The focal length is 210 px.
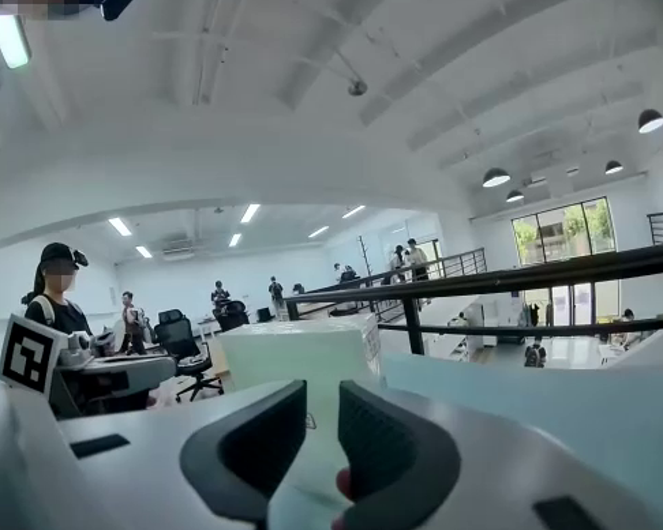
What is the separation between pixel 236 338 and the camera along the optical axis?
270 millimetres

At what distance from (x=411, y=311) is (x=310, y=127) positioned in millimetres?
3043

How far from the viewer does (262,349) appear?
251 millimetres

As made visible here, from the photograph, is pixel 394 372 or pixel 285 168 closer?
pixel 394 372

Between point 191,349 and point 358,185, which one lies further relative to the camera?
point 358,185

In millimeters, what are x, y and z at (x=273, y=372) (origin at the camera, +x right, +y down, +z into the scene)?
(-78, 145, 249)

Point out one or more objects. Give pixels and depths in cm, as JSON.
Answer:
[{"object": "block", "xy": [296, 353], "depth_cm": 23.1}]

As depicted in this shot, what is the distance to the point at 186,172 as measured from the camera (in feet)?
5.764

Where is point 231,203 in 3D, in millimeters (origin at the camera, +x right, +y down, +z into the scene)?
(-1122, -707, 2142)

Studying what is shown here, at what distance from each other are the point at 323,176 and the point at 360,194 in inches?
27.31

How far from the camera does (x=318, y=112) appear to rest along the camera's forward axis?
289.4 centimetres

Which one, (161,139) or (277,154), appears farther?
(277,154)

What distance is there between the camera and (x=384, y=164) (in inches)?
147.28

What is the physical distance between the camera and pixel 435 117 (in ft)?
11.170

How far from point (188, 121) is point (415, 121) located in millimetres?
3854

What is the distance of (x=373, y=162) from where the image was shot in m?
3.547

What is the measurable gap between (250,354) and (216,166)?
7.741 feet

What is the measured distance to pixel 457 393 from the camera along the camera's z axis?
457 mm
